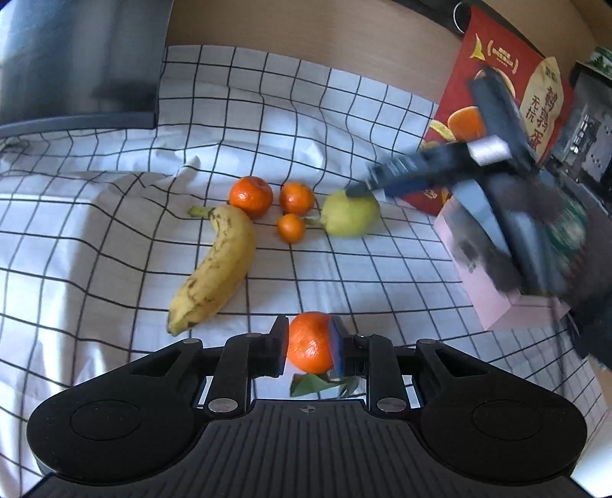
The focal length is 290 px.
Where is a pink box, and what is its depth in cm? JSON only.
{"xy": [493, 302], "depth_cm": 27.9}
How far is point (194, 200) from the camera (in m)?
0.31
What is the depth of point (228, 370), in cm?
7.6
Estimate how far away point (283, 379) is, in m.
0.20
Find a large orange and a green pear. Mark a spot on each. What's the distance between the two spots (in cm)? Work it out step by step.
Large orange: at (250, 195), depth: about 28.9 cm
Green pear: at (350, 218), depth: about 30.6 cm
Difference in the image plane: about 10.8 cm
Depth difference = 30.6 - 28.9 = 1.7 cm
Distance = sqrt(difference in the image plane^2 + depth difference^2) = sqrt(10.8^2 + 1.7^2) = 10.9 cm
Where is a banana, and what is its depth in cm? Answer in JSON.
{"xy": [215, 267], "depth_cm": 21.2}
